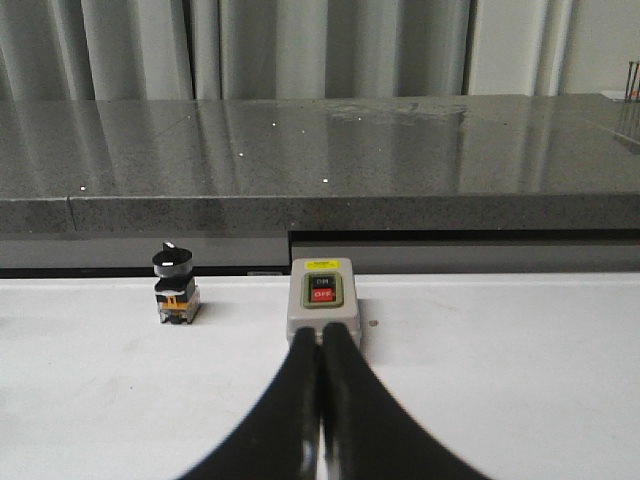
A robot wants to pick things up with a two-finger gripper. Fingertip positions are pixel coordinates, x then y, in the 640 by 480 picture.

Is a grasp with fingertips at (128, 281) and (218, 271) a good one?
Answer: Yes

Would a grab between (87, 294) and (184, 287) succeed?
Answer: No

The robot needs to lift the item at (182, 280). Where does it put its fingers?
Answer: [[142, 280], [205, 269]]

